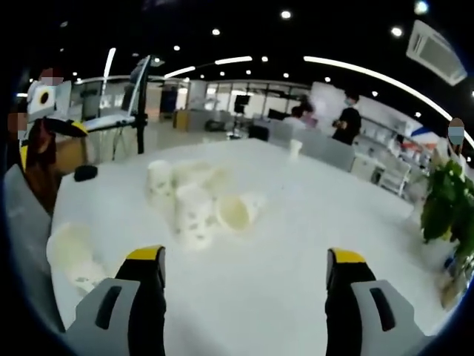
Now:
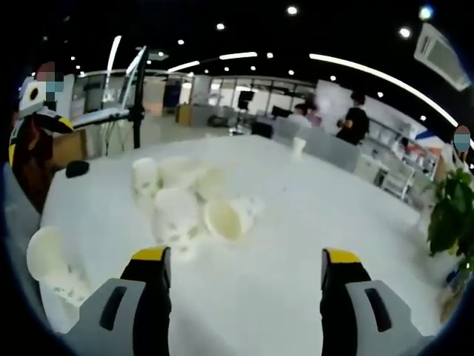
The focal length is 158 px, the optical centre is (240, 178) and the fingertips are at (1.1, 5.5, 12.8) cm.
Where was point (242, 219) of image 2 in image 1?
[249, 211]
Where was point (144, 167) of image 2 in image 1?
[160, 169]
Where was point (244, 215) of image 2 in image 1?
[251, 208]
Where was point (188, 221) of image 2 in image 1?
[206, 211]
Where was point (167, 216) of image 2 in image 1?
[187, 208]
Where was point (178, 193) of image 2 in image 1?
[194, 189]
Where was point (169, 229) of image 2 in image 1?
[189, 219]
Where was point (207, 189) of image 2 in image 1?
[216, 188]
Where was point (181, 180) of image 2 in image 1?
[193, 180]
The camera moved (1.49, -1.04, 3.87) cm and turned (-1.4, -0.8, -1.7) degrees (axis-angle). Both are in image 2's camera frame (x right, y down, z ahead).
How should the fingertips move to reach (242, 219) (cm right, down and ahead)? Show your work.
Same point in image 1: (249, 211)
Lens distortion: small
Without the rotation = (249, 211) rotated by (1.4, 0.8, 1.7) degrees = (250, 207)
Shift in y = 207 - 219 = -12 px
Pixels from centre = 207 - 178 = 29 px
Depth = (focal length * move down - pixels from centre * move ahead) / shift = (158 * (-1.04) - 29 * 3.87) / (-12) = (-164.32 - 112.23) / (-12) = -276.55 / (-12) = 23.0 cm
Right of the camera = (x - centre x) * depth / focal length = (242 - 240) * 23.0 / 158 = 0.3 cm
Down from the camera = (y - centre y) * depth / focal length = (219 - 178) * 23.0 / 158 = 6.0 cm
Offset = (right, down, depth) - fingertips = (0.3, 6.0, 23.0) - (1.1, 5.5, 12.8) = (-0.8, 0.5, 10.2) cm
Would the fingertips close on that exact spot? no
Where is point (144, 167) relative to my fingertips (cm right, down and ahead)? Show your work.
Same point in image 1: (160, 169)
Lens distortion: too large to triangulate
Depth: about 23.1 cm
Right of the camera: about -16.3 cm
Down from the camera: about -1.9 cm
Offset = (right, down, depth) - fingertips = (-16.3, -1.9, 23.1) - (1.1, 5.5, 12.8) = (-17.4, -7.4, 10.3) cm
Would the fingertips close on that exact spot? no
